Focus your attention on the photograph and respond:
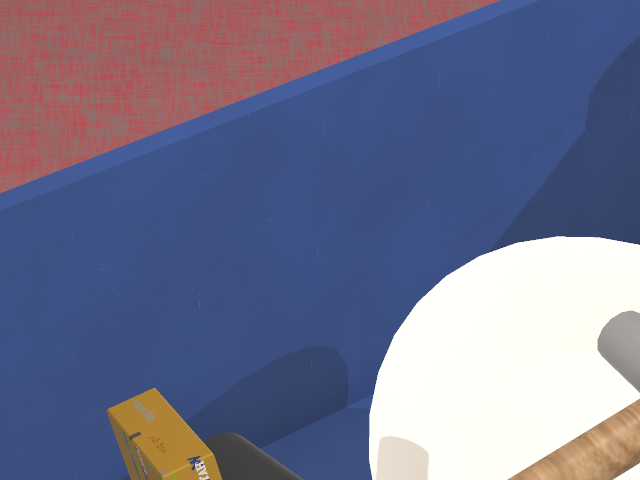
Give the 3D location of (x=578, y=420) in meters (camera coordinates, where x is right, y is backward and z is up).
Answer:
(0.129, -1.226, -0.090)

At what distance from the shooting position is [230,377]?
4.092 ft

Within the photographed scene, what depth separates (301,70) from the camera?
9.112ft

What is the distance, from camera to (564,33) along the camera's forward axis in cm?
128.0

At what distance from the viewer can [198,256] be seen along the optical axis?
3.887ft

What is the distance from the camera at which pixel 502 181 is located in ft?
4.30

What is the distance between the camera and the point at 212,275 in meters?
1.20

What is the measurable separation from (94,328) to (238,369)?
0.11 meters

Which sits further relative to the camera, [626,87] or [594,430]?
[626,87]

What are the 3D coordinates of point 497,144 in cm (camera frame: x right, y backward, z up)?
(9.3, -129.2, 5.0)

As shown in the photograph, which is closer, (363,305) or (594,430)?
(594,430)

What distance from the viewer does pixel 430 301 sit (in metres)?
1.21

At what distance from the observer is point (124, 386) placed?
3.931ft

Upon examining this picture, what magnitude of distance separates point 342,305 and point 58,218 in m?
0.21

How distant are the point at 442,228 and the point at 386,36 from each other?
5.131 ft

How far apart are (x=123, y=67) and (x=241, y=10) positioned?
0.611ft

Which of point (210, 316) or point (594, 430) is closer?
point (594, 430)

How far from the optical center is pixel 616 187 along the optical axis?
138.2 cm

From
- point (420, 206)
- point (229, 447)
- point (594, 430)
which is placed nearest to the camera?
point (594, 430)

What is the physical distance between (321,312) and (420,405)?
100 millimetres

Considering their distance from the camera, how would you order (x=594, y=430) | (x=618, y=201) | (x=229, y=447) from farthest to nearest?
(x=618, y=201) → (x=229, y=447) → (x=594, y=430)

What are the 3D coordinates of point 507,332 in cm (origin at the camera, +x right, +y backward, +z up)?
(9.4, -123.3, -4.6)

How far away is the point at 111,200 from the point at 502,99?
0.25 meters
